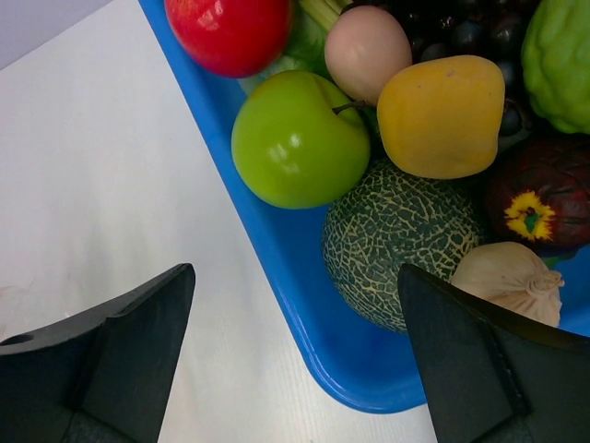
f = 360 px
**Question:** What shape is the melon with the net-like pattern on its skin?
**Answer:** Round, like a ball

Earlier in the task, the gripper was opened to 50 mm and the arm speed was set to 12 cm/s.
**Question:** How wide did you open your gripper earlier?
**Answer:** 50 mm

**Question:** is the dark purple fruit at column 539, row 198 behind the surface at column 43, row 238 depth-wise
Format: JSON
**Answer:** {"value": false}

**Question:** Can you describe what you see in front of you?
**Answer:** I see a blue tray of fruit and vegetables on a white surface, including a red apple, a green apple, a netted melon, a yellow fruit and a garlic bulb. There is also an egg and some dark grape-like fruit near the top. The two dark fingers of my gripper are visible at the bottom of the view.

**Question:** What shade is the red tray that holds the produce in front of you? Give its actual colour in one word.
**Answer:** Blue

**Question:** Depth-wise, which is further back, the beige egg at column 367, row 51 or the yellow fruit at column 442, row 115? Format: JSON
**Answer:** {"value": "beige egg"}

**Question:** Say the depth of the red fruit at column 230, row 28. (in centimeters) A rough figure will do. Format: JSON
**Answer:** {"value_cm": 21}

